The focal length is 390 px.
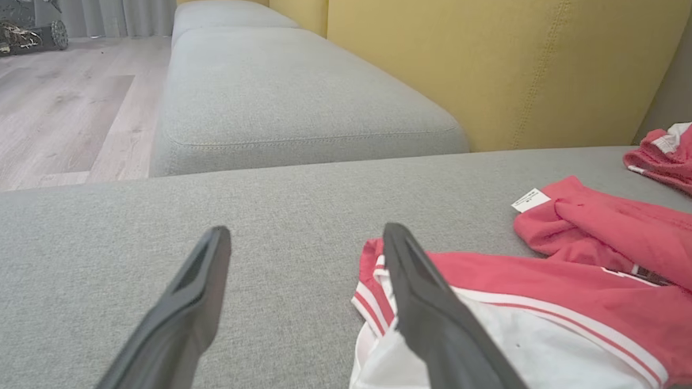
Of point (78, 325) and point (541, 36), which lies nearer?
point (78, 325)

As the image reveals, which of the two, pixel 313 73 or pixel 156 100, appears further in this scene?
pixel 156 100

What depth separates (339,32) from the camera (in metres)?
1.440

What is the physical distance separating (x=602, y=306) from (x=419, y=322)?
0.188 metres

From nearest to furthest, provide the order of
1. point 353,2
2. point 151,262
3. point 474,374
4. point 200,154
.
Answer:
point 474,374 < point 151,262 < point 200,154 < point 353,2

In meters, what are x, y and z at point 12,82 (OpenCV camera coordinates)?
(-1.764, -0.599, 1.841)

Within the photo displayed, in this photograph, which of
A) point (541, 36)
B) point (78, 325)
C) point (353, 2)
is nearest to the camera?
point (78, 325)

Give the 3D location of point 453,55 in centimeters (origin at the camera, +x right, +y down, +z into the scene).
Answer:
(21.9, -28.6, 82.9)

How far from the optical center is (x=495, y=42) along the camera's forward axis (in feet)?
2.371

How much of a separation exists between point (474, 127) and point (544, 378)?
66.2cm

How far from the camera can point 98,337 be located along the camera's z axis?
21.1cm

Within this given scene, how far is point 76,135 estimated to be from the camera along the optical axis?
1.342 m

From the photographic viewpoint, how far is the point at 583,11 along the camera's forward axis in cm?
61.9

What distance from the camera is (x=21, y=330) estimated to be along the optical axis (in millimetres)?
209

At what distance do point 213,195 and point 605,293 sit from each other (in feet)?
1.026

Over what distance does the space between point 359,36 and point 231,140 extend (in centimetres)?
83.9

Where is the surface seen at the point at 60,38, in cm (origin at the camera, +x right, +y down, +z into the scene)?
(-206.7, -114.3, 258.0)

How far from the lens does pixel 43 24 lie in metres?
2.513

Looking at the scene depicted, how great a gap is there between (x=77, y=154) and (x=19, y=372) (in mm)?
1277

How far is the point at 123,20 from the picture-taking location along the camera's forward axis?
3099 mm

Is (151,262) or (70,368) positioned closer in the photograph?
(70,368)

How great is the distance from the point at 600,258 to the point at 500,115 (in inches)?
20.12

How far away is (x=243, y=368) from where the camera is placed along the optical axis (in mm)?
206
